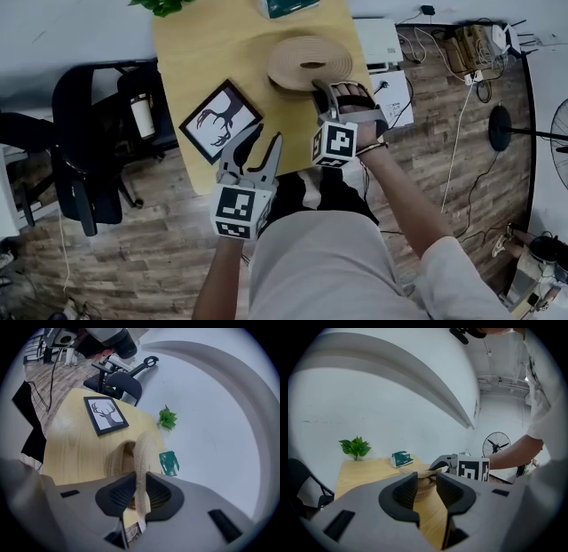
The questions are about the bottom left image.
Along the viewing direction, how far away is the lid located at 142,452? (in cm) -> approx. 11.3 cm
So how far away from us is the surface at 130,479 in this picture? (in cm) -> approx. 8.7 cm
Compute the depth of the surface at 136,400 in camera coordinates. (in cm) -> approx. 83.6 cm
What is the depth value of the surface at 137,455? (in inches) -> approx. 4.5 in
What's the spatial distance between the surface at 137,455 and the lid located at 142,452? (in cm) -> approx. 0.9 cm
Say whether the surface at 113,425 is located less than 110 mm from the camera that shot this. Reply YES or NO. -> NO
